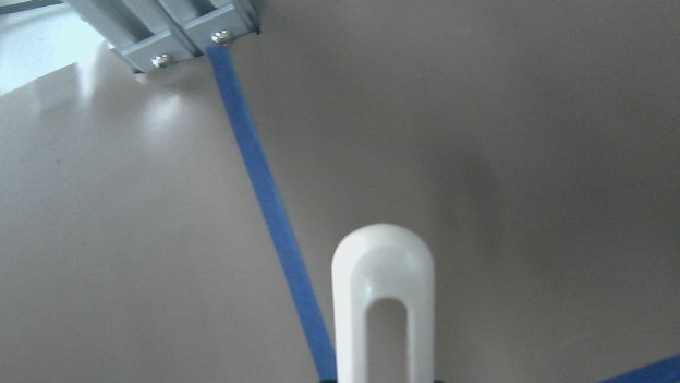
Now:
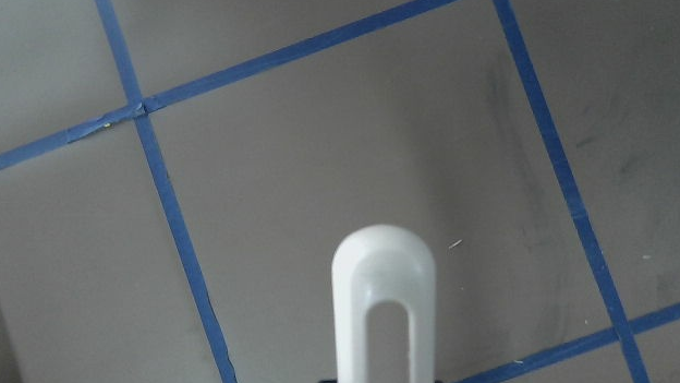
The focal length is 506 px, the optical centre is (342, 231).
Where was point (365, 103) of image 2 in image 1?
out of view
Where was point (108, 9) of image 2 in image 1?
[311, 314]
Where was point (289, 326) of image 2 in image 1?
out of view
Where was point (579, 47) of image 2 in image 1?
out of view
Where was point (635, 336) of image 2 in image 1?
out of view
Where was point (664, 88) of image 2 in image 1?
out of view
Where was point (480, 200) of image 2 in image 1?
out of view
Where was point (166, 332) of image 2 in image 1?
out of view
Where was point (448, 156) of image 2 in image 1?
out of view
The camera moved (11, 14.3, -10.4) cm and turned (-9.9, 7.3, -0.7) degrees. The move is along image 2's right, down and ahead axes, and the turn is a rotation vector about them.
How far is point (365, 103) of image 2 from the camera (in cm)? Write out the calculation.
Match in image 1: out of view, so can't triangulate
Depth ≈ 32.4 cm
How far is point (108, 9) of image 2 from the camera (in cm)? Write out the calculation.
Match in image 1: (311, 314)
Lens distortion: small
With the camera's turn undone = (311, 314) rotated by (9.9, -7.3, 0.7) degrees = (246, 226)
Shift in y = 226 − 9 = 217 px
Pixels from centre = 226 − 231 = -5 px
Depth = (focal length × move down − pixels from centre × move ahead) ÷ shift = (506 × 14.3 − (-5) × (-10.4)) ÷ 217 = (7235.8 − 52) ÷ 217 = 7183.8 ÷ 217 = 33.1 cm
